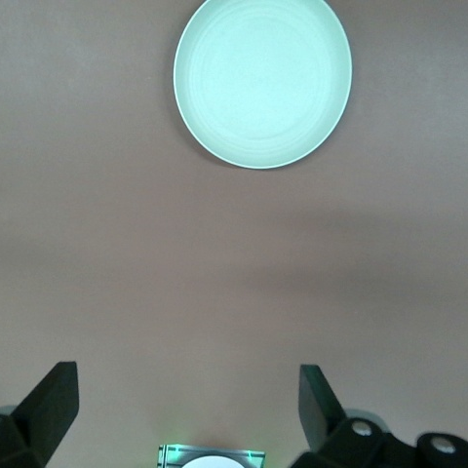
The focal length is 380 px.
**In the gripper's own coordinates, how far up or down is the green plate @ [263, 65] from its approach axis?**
You'd move 9.5 inches up.

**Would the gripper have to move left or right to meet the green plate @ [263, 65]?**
Right, as far as I can tell.

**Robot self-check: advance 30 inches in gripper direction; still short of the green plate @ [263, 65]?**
No

